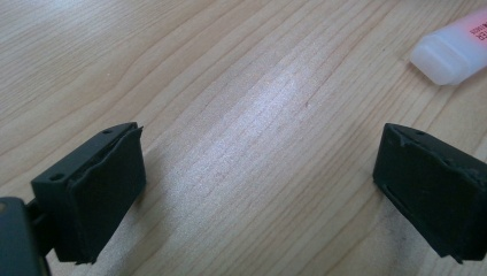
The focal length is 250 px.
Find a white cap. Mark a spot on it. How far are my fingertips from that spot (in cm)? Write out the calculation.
Where the fingertips would meet: at (265, 142), depth ≈ 11.2 cm
White cap: at (443, 66), depth ≈ 10.7 cm
Forward = object depth - fingertip depth = 10.7 - 11.2 = -0.5 cm
Right of the fingertips ≈ 7.7 cm
Down from the fingertips ≈ -3.3 cm
Straight-line distance = √(forward² + right² + down²) = √((-0.5)² + 7.7² + (-3.3)²) = 8.4 cm
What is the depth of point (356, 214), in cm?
9.4
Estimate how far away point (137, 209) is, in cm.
9.3
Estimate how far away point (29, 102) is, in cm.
11.0
